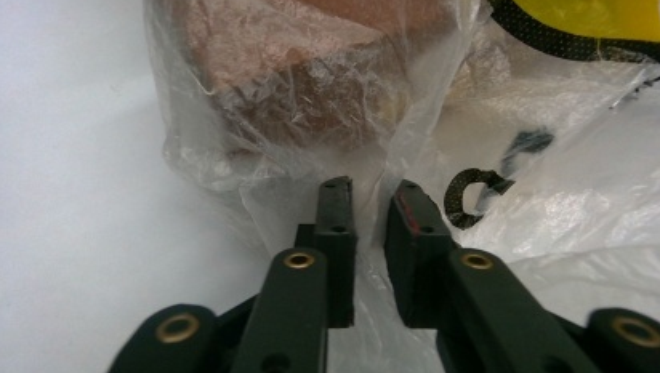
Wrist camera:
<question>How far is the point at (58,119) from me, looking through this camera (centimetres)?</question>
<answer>Roughly 14.0 cm.</answer>
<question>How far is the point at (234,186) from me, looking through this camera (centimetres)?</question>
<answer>Roughly 10.6 cm.</answer>
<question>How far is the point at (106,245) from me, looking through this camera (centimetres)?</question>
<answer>Roughly 11.5 cm.</answer>
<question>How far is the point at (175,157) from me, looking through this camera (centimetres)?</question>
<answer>Roughly 12.3 cm.</answer>
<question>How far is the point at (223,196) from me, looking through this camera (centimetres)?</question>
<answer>Roughly 10.6 cm.</answer>
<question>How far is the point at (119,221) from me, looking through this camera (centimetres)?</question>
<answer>Roughly 12.0 cm.</answer>
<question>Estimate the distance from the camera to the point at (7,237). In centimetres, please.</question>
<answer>Roughly 11.5 cm.</answer>
